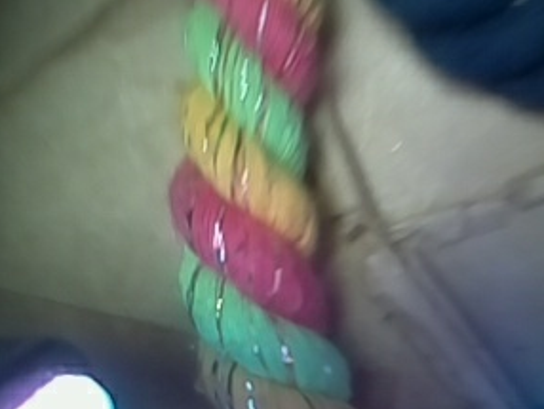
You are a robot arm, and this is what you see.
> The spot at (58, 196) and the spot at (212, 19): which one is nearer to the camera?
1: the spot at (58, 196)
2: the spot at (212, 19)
2
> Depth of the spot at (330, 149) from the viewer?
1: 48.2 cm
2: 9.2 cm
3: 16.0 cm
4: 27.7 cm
2
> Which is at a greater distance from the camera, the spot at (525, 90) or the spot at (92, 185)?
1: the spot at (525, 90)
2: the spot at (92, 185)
2
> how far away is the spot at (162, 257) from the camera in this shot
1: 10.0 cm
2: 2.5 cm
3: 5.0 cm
1
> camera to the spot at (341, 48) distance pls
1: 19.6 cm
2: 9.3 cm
2
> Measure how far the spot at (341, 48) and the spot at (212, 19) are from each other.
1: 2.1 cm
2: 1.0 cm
1
